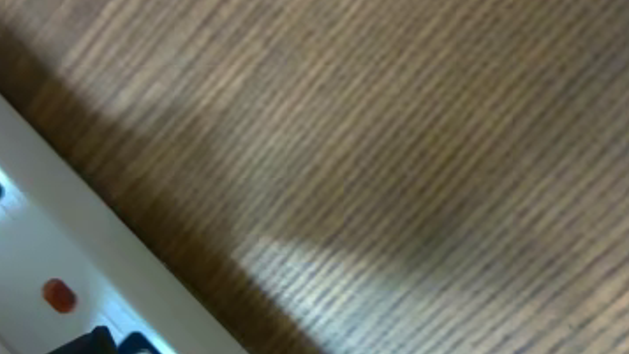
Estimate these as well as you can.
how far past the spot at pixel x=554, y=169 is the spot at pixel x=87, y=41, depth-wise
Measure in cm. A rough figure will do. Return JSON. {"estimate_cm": 3}
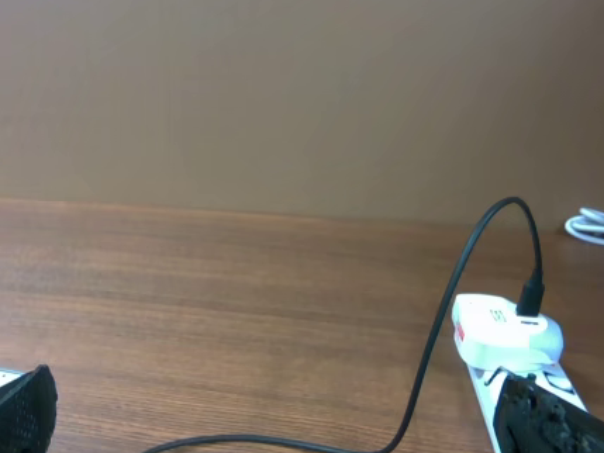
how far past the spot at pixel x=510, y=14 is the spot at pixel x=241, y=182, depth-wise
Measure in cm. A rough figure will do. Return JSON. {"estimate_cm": 10}
